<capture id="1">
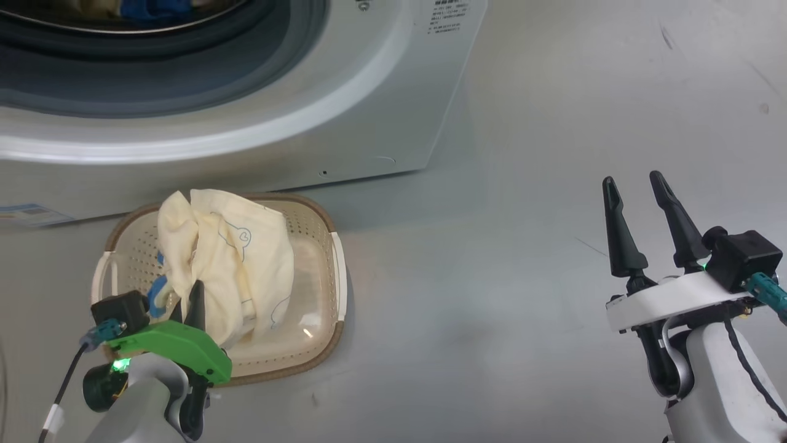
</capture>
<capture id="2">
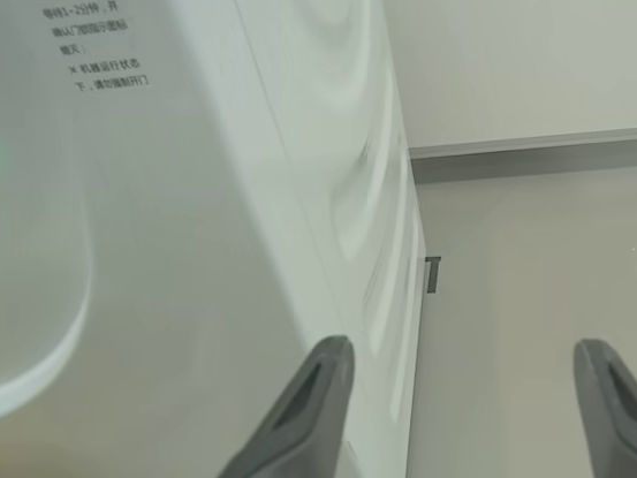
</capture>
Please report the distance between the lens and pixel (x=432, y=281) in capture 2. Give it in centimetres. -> 68.8 centimetres.
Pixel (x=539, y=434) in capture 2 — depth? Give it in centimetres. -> 47.3 centimetres or so.
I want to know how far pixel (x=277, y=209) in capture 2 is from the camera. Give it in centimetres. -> I'd estimate 25.8 centimetres.
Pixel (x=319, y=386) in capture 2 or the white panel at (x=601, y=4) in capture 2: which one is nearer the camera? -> Pixel (x=319, y=386) in capture 2, it seems.
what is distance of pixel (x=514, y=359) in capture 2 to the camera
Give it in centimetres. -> That's 55.3 centimetres.
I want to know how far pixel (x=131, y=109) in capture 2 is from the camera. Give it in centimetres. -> Maybe 22.0 centimetres.
